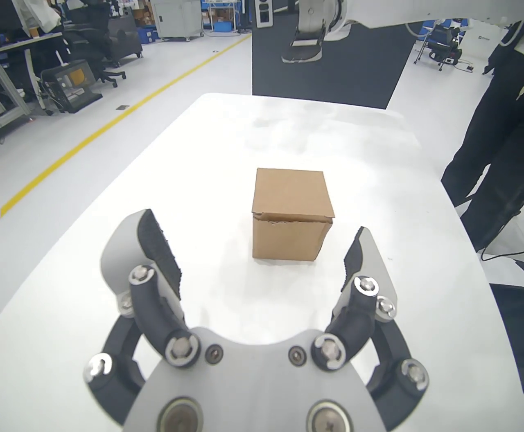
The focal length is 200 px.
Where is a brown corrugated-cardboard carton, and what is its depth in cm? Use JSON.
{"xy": [293, 215], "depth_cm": 19.3}
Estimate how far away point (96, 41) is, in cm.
244.8
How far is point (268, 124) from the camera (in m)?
0.478
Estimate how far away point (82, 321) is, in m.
0.212
